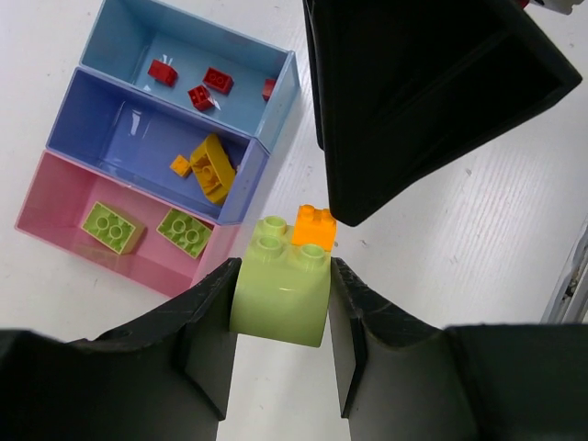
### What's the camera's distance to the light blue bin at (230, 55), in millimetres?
About 337 mm.

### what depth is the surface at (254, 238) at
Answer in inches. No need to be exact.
About 5 in from the camera.

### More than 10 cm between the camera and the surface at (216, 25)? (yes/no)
yes

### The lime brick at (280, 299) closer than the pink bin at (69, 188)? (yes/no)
yes

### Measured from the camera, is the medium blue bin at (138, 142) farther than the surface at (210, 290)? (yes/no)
yes

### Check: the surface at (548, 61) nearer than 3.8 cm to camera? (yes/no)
no

